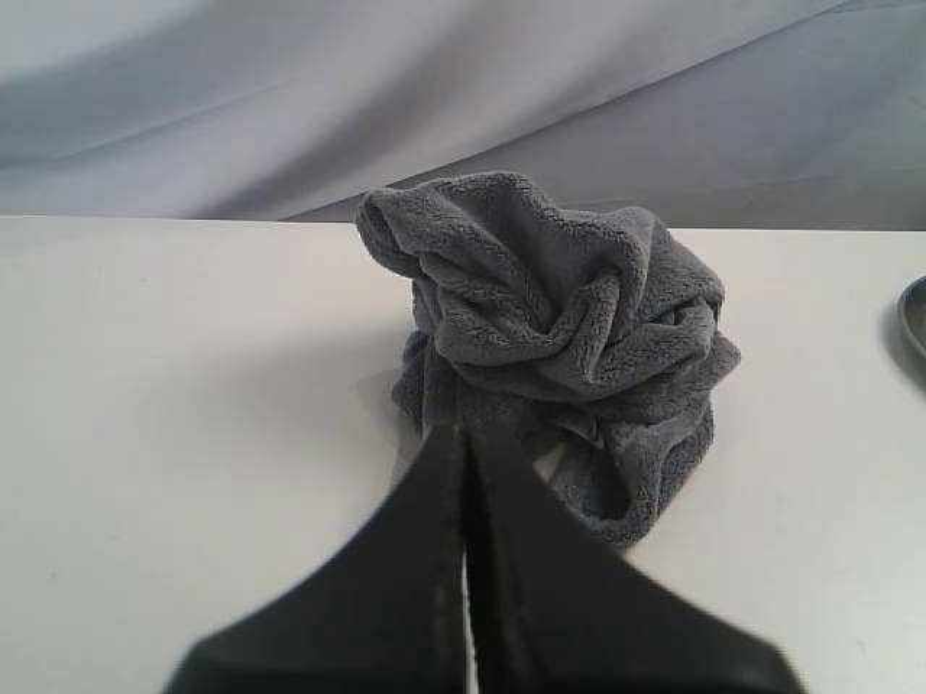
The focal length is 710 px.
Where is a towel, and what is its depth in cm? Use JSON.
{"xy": [567, 324], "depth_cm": 38.1}
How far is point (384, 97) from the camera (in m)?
1.082
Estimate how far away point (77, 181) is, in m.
1.178
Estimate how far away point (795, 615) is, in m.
0.322
